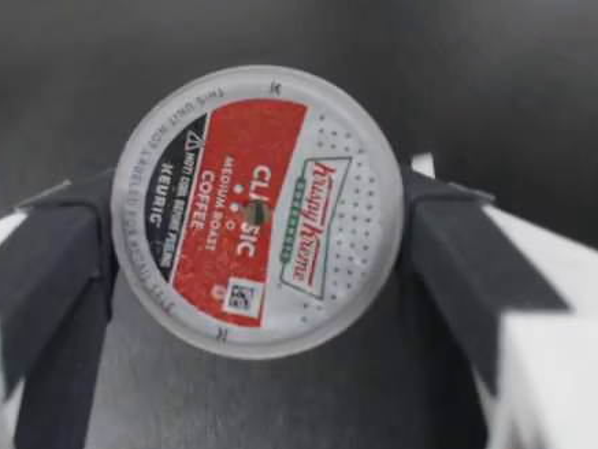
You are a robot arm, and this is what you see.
The round foil coffee capsule @ (259, 190) sits 11.3 centimeters from the camera.
Edge to edge, the round foil coffee capsule @ (259, 190) spans 3.8 centimeters.
